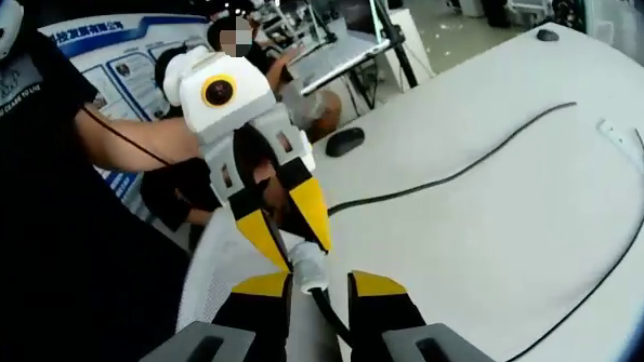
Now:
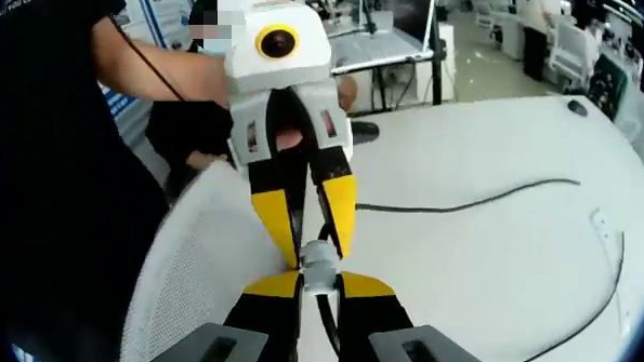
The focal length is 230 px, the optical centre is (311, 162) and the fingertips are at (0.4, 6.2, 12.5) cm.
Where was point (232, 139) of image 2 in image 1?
[213, 183]
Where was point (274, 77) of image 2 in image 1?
[228, 120]
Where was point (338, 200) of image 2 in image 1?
[305, 203]
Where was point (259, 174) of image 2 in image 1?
[239, 204]
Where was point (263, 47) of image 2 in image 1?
[209, 99]
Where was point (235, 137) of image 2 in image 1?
[214, 180]
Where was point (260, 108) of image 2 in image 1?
[228, 150]
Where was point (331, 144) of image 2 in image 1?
[290, 158]
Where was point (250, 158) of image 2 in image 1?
[228, 193]
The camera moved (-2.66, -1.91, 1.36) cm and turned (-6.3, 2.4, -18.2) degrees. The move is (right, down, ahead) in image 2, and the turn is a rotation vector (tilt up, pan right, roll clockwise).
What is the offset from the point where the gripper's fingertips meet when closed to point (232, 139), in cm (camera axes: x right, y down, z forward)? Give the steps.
Match in image 1: (213, 183)
Lens distortion: too large to triangulate
Estimated depth ≈ 15.3 cm
Right of the camera ≈ -5.5 cm
Down from the camera ≈ -1.6 cm
Offset = (right, down, depth) - fingertips = (-5.5, -1.6, 15.3) - (0.4, 6.2, 12.5) = (-5.9, -7.8, 2.8) cm
Would the fingertips close on that exact spot? no
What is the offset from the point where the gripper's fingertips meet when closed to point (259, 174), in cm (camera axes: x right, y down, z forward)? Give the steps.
Match in image 1: (239, 204)
Lens distortion: small
With the camera's turn undone = (239, 204) rotated by (6.3, -2.4, 18.2) degrees = (223, 153)
Disparity in x = 223 - 259 = -36 px
Pixels from centre = 223 - 311 = -88 px
Depth = (focal length * move right - pixels from centre * move ahead) / disparity = (230 * (-2.66) - (-88) * 1.36) / (-36) = (-611.8 - (-119.68)) / (-36) = -492.12 / (-36) = 13.7 cm
Right of the camera = (x - centre x) * depth / focal length = (259 - 311) * 13.7 / 230 = -3.1 cm
Down from the camera = (y - centre y) * depth / focal length = (174 - 162) * 13.7 / 230 = 0.7 cm
Offset = (right, down, depth) - fingertips = (-3.1, 0.7, 13.7) - (0.4, 6.2, 12.5) = (-3.5, -5.5, 1.2) cm
Would the fingertips close on that exact spot? no
